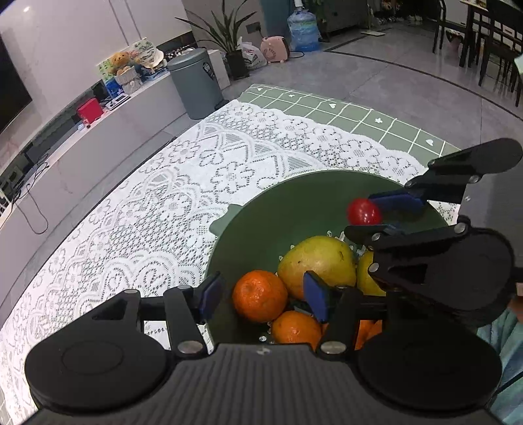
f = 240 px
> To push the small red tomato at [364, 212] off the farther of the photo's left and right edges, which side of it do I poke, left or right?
right
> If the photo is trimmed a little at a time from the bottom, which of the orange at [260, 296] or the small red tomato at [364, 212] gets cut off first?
the orange
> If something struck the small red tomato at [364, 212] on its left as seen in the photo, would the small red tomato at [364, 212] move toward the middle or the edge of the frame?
the edge
